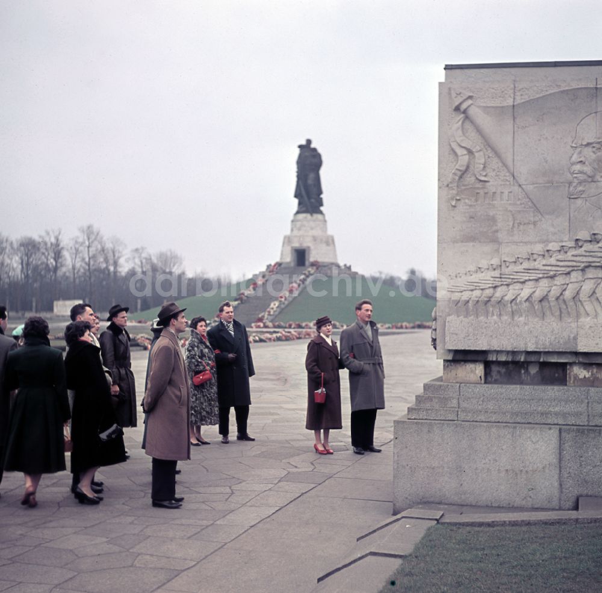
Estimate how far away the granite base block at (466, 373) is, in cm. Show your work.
Edge pixels: (442, 371), (484, 373)
Real size ≈ 33.7 cm
Size in the image = √((484 - 442)² + (373 - 371)²) = 42 px
Focal length ≈ 770 px
Distance = focal length · real size / size in the image = 770 · 33.7 / 42 = 617.8 cm
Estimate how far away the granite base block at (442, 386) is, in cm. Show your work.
Edge pixels: (423, 386), (459, 388)
Real size ≈ 28.5 cm
Size in the image = √((459 - 423)² + (388 - 386)²) = 36 px
Distance = focal length · real size / size in the image = 770 · 28.5 / 36 = 609.6 cm
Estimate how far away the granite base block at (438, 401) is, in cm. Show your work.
Edge pixels: (415, 400), (458, 403)
Real size ≈ 33.4 cm
Size in the image = √((458 - 415)² + (403 - 400)²) = 43 px
Distance = focal length · real size / size in the image = 770 · 33.4 / 43 = 598.1 cm
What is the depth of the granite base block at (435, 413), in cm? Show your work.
Edge pixels: (406, 412), (457, 415)
Real size ≈ 39.1 cm
Size in the image = √((457 - 406)² + (415 - 412)²) = 51 px
Distance = focal length · real size / size in the image = 770 · 39.1 / 51 = 590.3 cm
